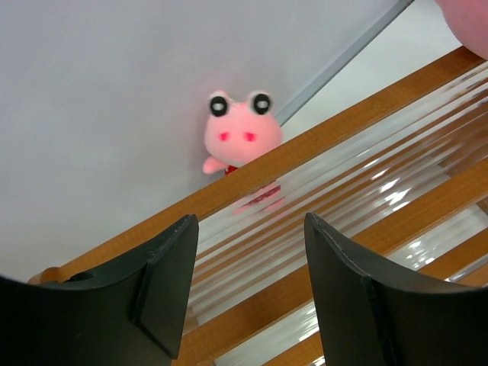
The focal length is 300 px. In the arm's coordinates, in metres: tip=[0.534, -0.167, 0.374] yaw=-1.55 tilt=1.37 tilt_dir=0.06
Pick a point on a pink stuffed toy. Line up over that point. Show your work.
Pink stuffed toy: at (467, 15)
Going straight down, the gripper lands at: (266, 251)
Error right in the image ≈ 0.140 m
Error up in the image ≈ 0.130 m
Image right, in the arm's axes = (cos(yaw), sin(yaw)) = (cos(-1.55), sin(-1.55)) = (0.021, -1.000)
Image up, in the arm's axes = (-sin(yaw), cos(yaw)) = (1.000, 0.021)
Move = error right × image right + error up × image up = 0.140 × (0.021, -1.000) + 0.130 × (1.000, 0.021) = (0.133, -0.137) m
New position = tip + move = (0.534, -0.167) + (0.133, -0.137) = (0.667, -0.304) m
Distance to move = √(0.133² + (-0.137)²) = 0.191 m
Already lined up (within 0.02 m)? 0.191 ≥ 0.02, so no
